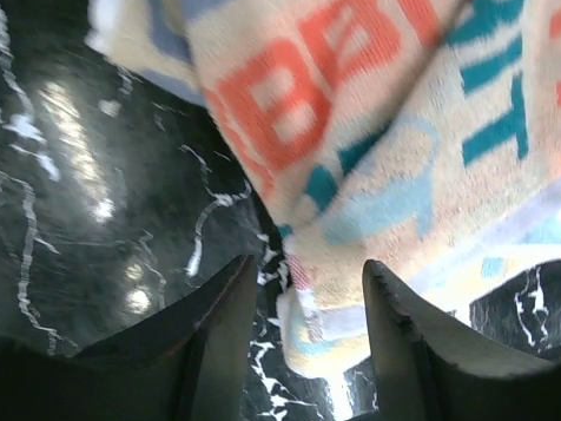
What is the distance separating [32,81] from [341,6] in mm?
116

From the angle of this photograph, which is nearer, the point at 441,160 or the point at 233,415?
the point at 233,415

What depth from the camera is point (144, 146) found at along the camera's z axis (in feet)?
0.615

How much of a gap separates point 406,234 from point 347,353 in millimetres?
71

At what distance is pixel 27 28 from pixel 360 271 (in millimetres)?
145

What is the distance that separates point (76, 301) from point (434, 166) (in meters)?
0.160

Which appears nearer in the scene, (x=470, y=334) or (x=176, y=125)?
(x=470, y=334)

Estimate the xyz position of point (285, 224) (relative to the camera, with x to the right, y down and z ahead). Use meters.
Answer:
(0.002, 0.006, 0.183)

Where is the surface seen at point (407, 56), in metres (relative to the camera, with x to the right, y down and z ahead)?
(0.043, -0.053, 0.154)

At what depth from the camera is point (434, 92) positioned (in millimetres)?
146

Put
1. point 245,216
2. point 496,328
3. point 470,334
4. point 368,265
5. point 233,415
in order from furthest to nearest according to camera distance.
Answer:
point 496,328, point 245,216, point 368,265, point 233,415, point 470,334

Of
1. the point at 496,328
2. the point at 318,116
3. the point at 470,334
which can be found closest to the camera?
the point at 470,334

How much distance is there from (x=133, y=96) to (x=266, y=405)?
0.169 meters

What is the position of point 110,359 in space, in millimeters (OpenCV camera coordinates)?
(-24, 21, 67)

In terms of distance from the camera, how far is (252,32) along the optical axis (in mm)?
161

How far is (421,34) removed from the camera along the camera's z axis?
15.5 centimetres

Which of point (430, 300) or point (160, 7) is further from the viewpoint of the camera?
point (430, 300)

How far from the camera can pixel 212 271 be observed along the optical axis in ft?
0.696

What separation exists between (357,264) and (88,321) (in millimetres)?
126

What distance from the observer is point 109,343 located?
0.259ft

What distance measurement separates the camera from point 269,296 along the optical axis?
0.728 feet

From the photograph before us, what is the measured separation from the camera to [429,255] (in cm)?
16.9

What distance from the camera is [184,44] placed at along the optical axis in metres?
0.160
